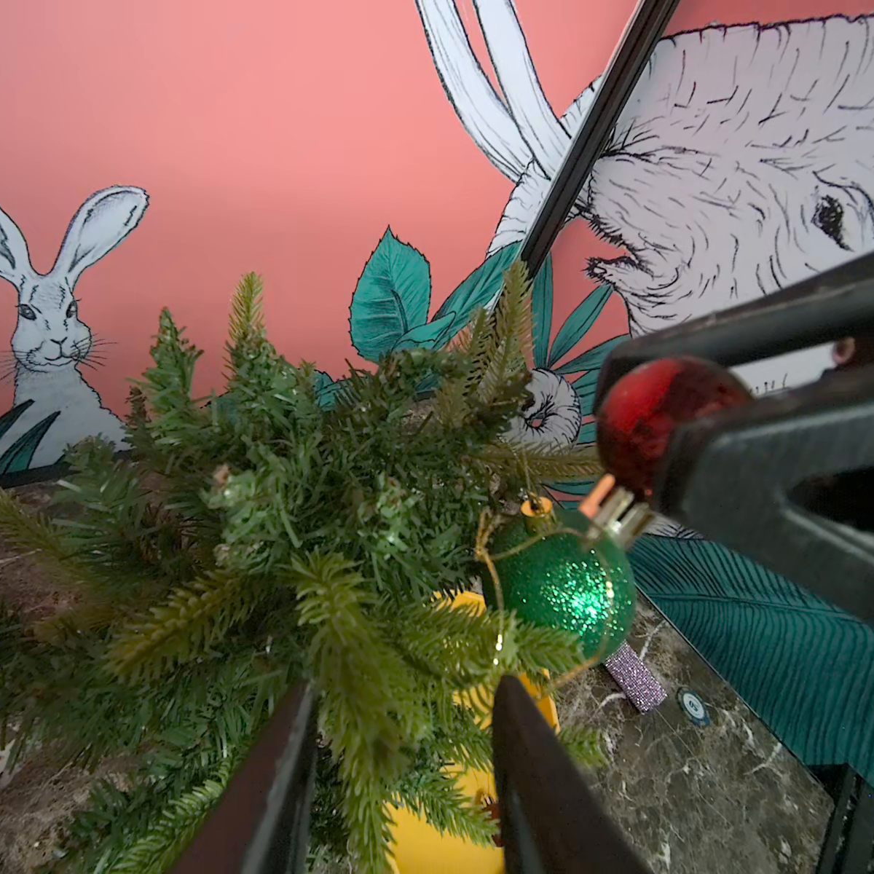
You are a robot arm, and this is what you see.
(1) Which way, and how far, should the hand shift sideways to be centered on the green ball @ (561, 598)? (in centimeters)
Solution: It comes to 5.6 cm to the right.
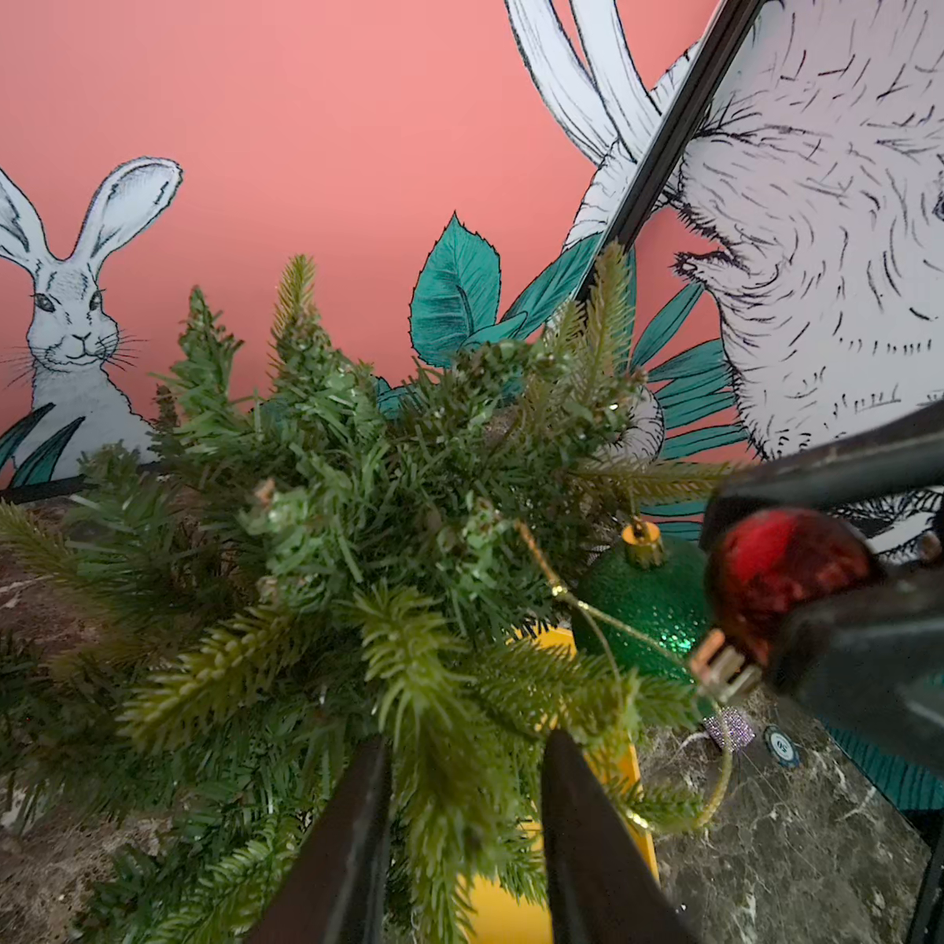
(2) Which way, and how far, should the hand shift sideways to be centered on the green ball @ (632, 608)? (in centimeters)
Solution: It comes to 5.2 cm to the right.
